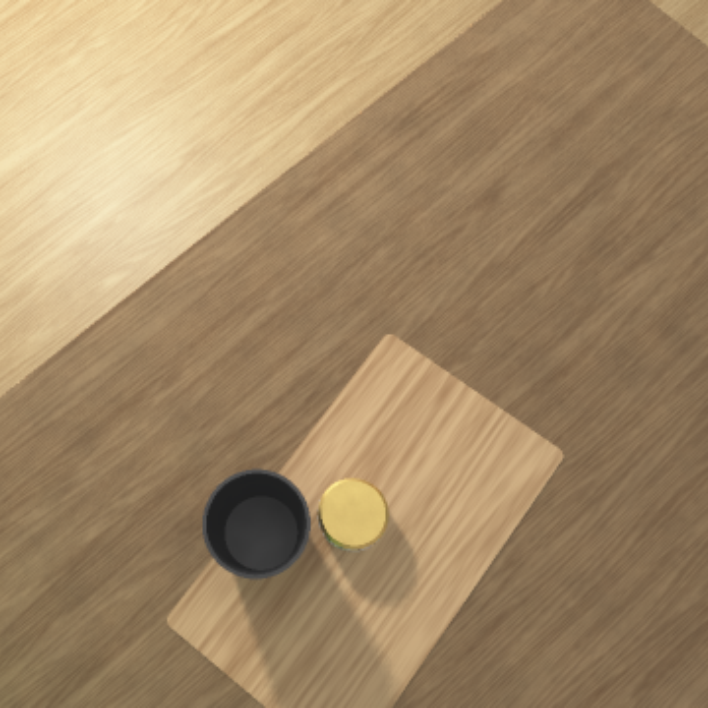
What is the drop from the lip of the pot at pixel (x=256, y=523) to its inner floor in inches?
Approx. 3 inches.
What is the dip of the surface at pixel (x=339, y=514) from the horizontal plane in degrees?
Approx. 0 degrees.
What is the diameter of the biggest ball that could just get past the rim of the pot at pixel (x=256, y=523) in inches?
Approx. 5 inches.
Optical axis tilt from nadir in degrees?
Approx. 18 degrees.
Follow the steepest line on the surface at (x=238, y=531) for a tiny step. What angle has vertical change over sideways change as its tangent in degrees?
Approx. 0 degrees.
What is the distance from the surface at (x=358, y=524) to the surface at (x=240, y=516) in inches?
Approx. 6 inches.
